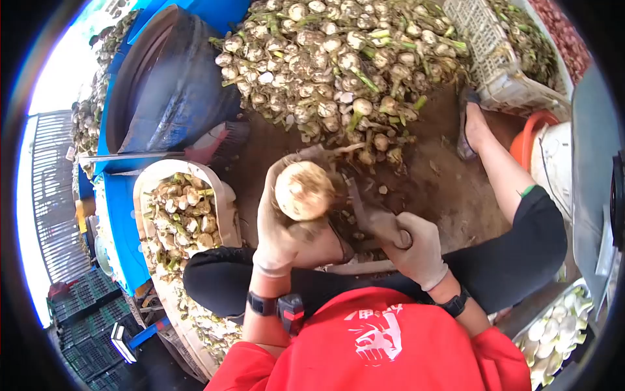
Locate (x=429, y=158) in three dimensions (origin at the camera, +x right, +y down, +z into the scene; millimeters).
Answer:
(338, -140, 558)

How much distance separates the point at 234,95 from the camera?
0.58 m

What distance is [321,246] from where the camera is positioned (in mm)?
530

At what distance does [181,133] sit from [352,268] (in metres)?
0.66

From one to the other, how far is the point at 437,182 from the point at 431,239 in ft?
1.31

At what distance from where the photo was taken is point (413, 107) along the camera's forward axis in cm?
49.0

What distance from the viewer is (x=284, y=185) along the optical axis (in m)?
0.21

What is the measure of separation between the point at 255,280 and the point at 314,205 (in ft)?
0.50

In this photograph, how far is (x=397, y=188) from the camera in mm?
605

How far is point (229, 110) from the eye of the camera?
2.018ft

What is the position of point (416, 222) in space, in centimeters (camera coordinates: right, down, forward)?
(13.5, 2.9, 26.4)

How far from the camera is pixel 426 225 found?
0.25 metres

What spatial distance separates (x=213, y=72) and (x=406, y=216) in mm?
635

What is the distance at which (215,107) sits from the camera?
0.54m

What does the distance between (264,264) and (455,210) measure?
2.010 feet

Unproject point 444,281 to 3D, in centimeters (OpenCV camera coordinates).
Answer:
(18.6, 12.0, 24.5)

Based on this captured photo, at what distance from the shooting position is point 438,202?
57.5 cm

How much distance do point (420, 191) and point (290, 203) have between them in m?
0.51
